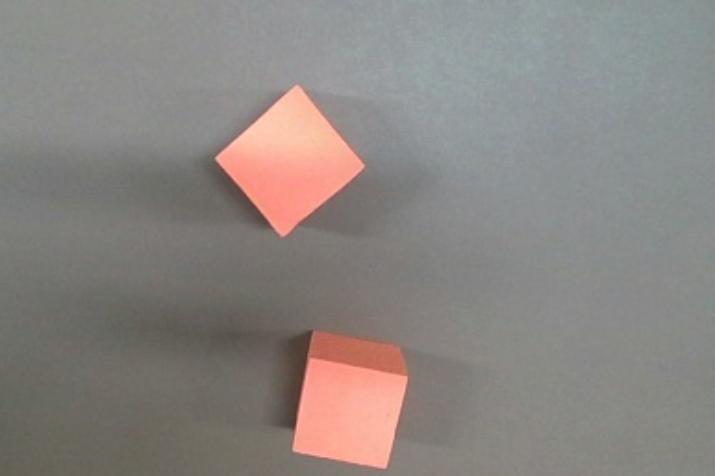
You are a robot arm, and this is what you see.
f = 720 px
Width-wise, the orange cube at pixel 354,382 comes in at 5.8 cm.
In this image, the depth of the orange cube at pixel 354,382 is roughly 42.4 cm.
